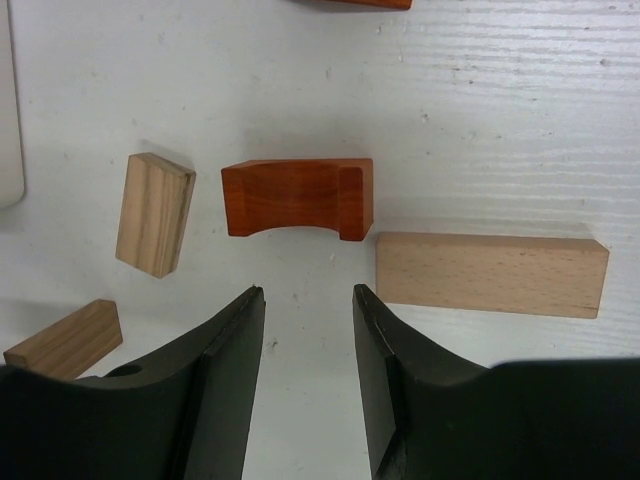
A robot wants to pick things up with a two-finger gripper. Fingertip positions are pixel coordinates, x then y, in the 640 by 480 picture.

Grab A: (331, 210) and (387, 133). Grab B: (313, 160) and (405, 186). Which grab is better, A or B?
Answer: B

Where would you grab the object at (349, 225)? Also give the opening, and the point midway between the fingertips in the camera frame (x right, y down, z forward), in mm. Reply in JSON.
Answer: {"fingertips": [[318, 197], [394, 200]], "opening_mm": 32, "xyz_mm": [14, -18, 165]}

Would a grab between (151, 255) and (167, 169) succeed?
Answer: No

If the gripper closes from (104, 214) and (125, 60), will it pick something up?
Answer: No

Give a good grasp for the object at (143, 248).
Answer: [[117, 195], [201, 234]]

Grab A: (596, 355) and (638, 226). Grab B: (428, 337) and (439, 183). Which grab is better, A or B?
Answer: B

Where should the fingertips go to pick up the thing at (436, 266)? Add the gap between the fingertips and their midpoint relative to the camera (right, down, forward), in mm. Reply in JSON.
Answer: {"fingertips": [[474, 321], [487, 211]], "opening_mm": 52, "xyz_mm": [70, 12, 173]}

